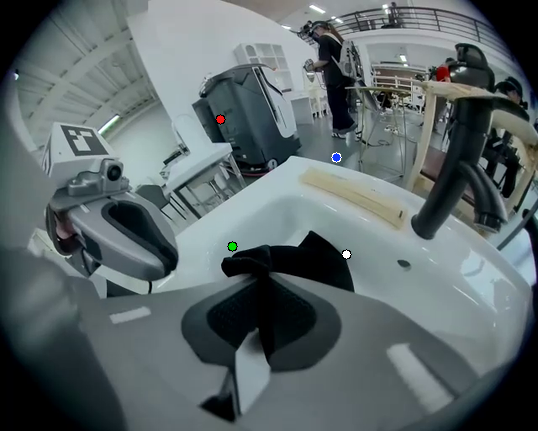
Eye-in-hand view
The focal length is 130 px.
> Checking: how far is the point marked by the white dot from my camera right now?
Estimated at 21.9 centimetres.
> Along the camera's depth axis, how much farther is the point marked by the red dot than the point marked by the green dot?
Roughly 86.2 centimetres.
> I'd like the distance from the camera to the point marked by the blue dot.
The camera is 124.2 centimetres from the point marked by the blue dot.
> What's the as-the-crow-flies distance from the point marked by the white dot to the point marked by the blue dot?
It comes to 139.5 centimetres.
